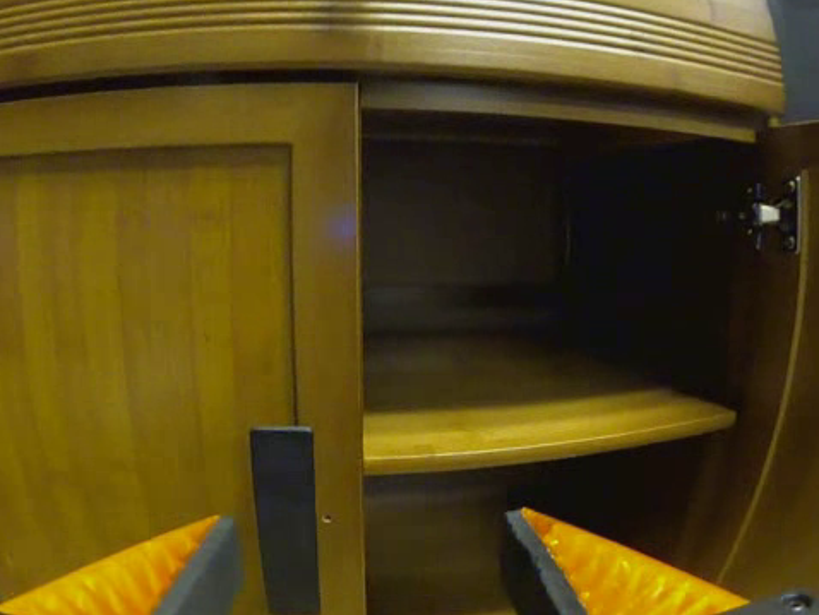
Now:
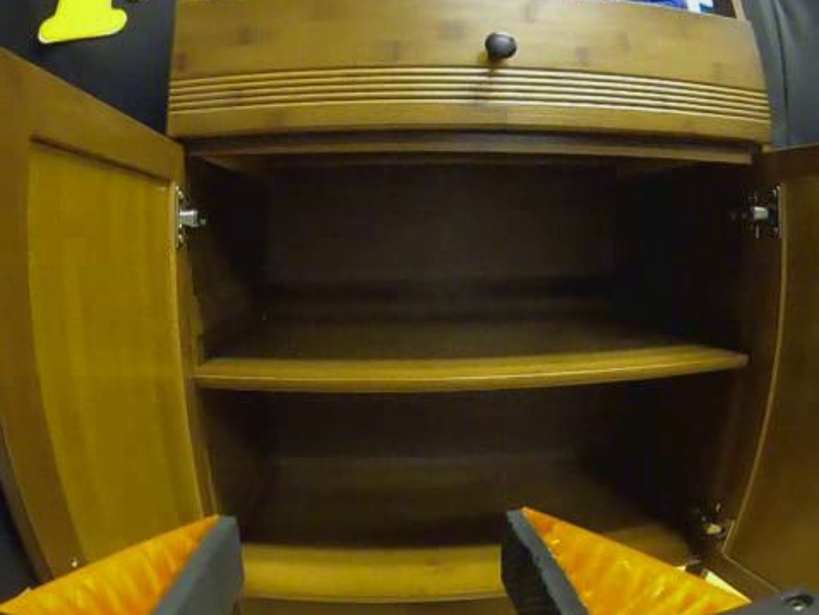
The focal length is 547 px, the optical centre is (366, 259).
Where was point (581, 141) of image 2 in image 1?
[503, 94]
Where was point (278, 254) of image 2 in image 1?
hidden
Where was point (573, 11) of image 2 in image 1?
out of view
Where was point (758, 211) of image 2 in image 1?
[764, 211]
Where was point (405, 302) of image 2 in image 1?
hidden
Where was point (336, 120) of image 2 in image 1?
[108, 64]
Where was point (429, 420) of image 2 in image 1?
hidden
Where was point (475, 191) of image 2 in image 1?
[369, 176]
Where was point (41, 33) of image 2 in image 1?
out of view
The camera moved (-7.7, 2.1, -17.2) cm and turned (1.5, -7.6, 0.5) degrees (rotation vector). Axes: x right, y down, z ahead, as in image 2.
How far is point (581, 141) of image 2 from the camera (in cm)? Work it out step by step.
Match in image 1: (503, 94)
Lens distortion: too large to triangulate
Depth by eye ≈ 44.3 cm
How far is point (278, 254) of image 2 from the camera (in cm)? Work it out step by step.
Match in image 1: hidden, so can't triangulate
Depth by eye ≈ 83.2 cm
